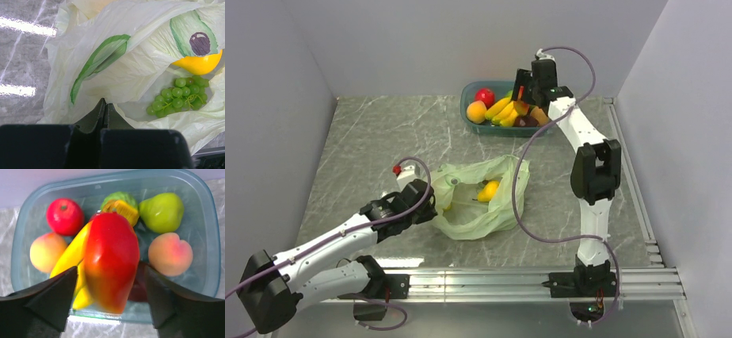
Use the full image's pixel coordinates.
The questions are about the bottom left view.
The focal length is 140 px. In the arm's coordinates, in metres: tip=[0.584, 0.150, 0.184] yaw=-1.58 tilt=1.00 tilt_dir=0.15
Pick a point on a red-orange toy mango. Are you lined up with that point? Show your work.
Red-orange toy mango: at (110, 262)
Where the gripper would land if it went straight down: (110, 270)
Gap right in the picture ≈ 0.004 m
Gap up in the picture ≈ 0.008 m
Picture right, in the arm's axes = (cos(yaw), sin(yaw)) = (cos(-1.58), sin(-1.58)) = (-0.009, -1.000)
Picture up, in the arm's axes = (-sin(yaw), cos(yaw)) = (1.000, -0.009)
Move = gap right * picture right + gap up * picture up = 0.004 * (-0.009, -1.000) + 0.008 * (1.000, -0.009) = (0.008, -0.004) m
New position = tip + move = (0.584, 0.150) + (0.008, -0.004) = (0.592, 0.146) m
Distance to move = sqrt(0.008^2 + (-0.004)^2) = 0.009 m
Lined up (within 0.02 m)? 0.009 < 0.02, so yes
